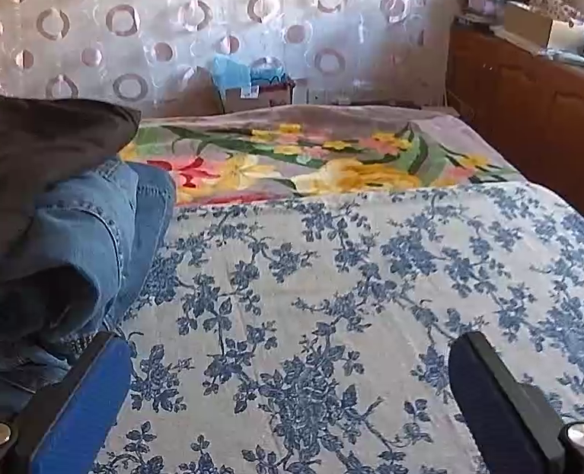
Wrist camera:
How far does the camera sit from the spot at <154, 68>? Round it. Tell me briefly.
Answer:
1.9 metres from the camera.
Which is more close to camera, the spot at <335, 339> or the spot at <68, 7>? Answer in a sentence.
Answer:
The spot at <335, 339> sits closer.
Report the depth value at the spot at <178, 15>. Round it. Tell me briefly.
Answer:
Roughly 1.8 metres.
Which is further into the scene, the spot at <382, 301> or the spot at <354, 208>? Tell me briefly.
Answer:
Looks like the spot at <354, 208>.
